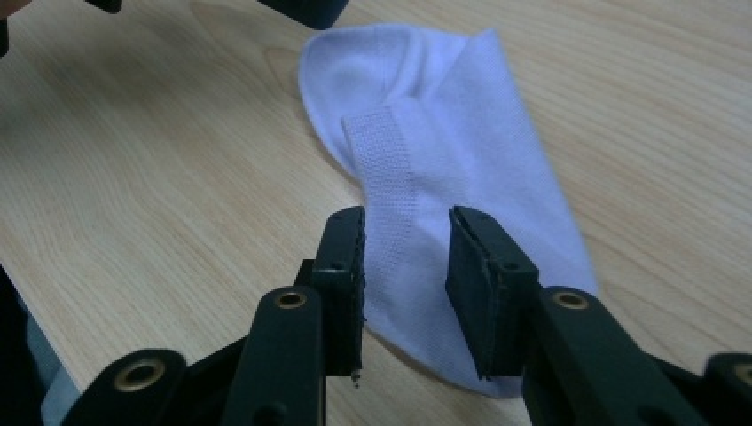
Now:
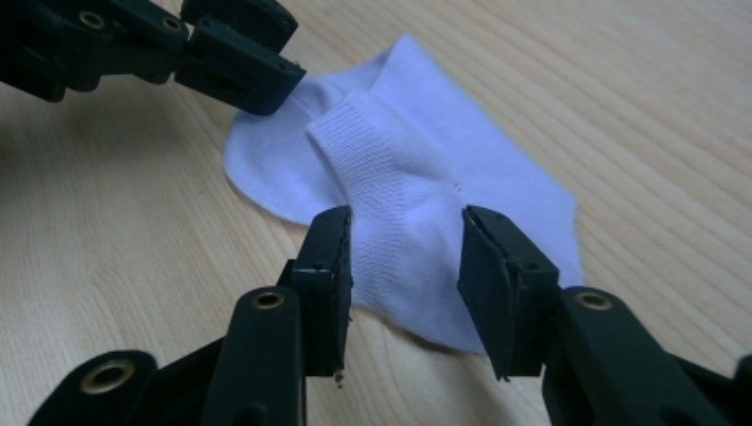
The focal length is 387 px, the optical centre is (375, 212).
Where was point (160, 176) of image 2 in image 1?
out of view
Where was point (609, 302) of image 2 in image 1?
on the gripper
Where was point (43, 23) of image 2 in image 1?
moved
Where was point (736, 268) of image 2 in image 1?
out of view
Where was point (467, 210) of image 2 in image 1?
on the gripper
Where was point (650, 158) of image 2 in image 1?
out of view
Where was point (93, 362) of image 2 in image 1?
on the gripper
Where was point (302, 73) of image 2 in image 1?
moved
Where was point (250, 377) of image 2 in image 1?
on the gripper
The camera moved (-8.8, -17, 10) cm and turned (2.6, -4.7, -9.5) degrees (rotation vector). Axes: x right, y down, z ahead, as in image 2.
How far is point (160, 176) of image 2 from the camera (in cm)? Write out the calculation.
Same point in image 1: out of view, so can't triangulate
Depth by eye ≈ 15.3 cm
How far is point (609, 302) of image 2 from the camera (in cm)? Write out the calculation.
Same point in image 1: it moves with the camera, so can't triangulate
Depth by eye ≈ 6.5 cm
